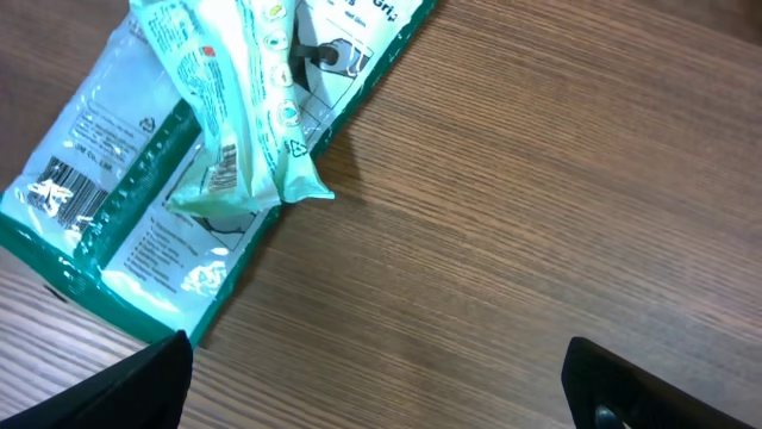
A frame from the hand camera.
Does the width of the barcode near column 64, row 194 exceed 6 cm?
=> no
